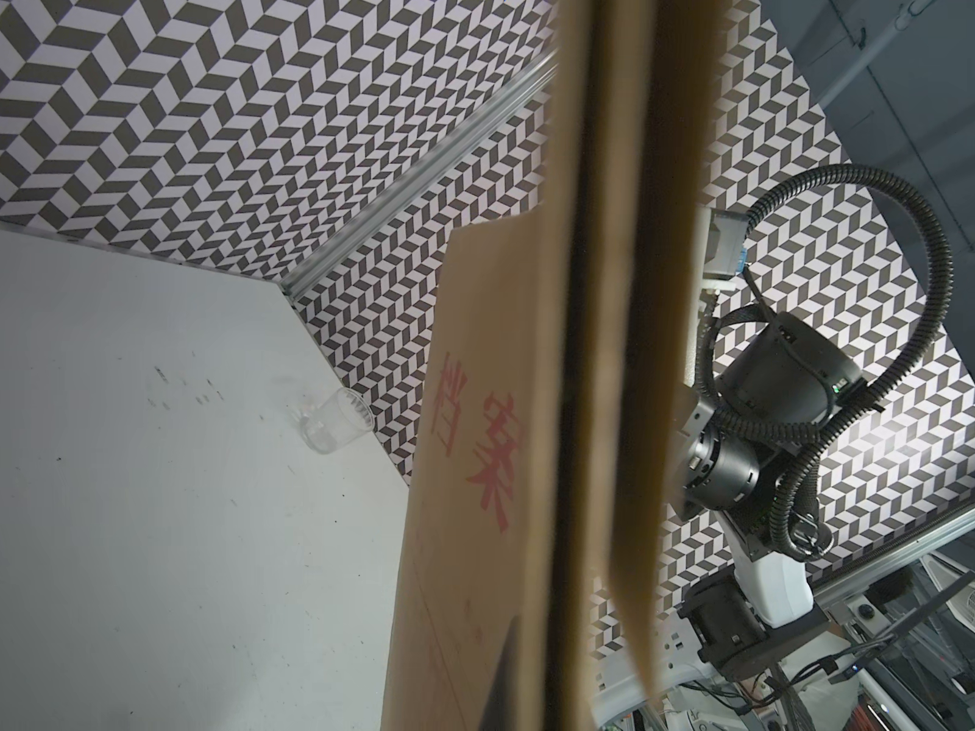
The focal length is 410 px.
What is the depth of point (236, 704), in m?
0.352
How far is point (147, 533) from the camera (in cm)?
36.4
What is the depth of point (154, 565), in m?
0.356
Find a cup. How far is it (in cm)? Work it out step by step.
Position in the image: (339, 422)
Opposite edges: (325, 402), (348, 443)
Size in the image = √((348 - 325)² + (443 - 402)²) = 47 px
Physical size ≈ 6.6 cm
Distance from the camera = focal length × physical size / size in the image = 410 × 6.6 / 47 = 57.6 cm
